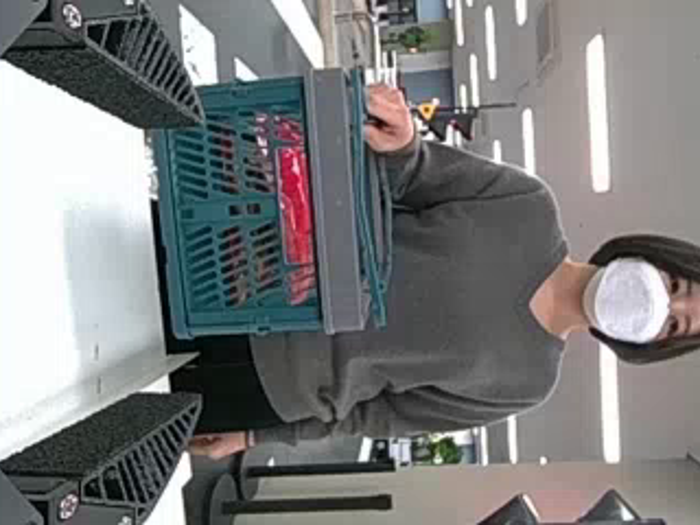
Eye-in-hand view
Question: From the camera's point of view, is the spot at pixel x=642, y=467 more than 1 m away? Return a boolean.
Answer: True

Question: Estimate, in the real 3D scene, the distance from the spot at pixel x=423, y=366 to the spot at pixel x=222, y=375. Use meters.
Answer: 0.34 m

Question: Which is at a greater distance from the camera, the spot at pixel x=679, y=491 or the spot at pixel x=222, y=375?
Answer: The spot at pixel x=679, y=491

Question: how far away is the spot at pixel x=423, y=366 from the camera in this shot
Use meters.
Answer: 0.76 m

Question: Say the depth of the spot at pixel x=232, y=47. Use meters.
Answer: 3.11 m

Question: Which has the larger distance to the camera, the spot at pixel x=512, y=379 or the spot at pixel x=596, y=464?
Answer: The spot at pixel x=596, y=464

